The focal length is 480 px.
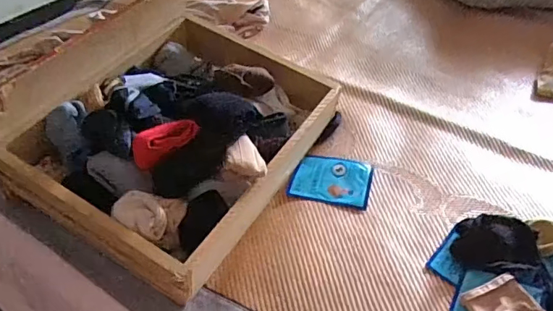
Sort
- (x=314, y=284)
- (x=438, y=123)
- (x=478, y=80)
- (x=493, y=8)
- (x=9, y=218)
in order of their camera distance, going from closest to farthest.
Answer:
(x=314, y=284) < (x=9, y=218) < (x=438, y=123) < (x=478, y=80) < (x=493, y=8)

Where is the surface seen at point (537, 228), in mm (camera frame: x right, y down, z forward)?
(316, 88, 580)

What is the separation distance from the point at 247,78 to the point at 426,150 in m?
0.29

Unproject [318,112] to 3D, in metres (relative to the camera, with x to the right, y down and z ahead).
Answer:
(0.059, -0.060, 0.666)

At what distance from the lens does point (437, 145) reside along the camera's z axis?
28.82 inches

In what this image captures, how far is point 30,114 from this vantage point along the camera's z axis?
0.58 metres

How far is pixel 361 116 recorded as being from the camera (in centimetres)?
77.0

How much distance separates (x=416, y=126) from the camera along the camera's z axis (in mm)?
762

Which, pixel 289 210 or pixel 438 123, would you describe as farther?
pixel 438 123

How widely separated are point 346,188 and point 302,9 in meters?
0.55

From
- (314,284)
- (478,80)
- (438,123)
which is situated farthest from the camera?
(478,80)

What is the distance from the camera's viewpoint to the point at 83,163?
1.923ft

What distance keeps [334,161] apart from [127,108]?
0.29 metres

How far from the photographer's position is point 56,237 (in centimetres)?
58.6

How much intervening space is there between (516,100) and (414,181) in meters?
0.29

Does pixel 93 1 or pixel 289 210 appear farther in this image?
pixel 93 1

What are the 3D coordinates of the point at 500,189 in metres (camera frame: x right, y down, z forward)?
(0.310, 0.048, 0.663)

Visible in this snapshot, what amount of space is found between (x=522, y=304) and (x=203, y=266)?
358mm

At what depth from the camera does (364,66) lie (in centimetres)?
89.3

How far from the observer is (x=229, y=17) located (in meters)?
0.92

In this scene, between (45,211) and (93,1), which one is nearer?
(45,211)

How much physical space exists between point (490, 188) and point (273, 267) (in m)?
0.33

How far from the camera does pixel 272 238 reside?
1.954ft
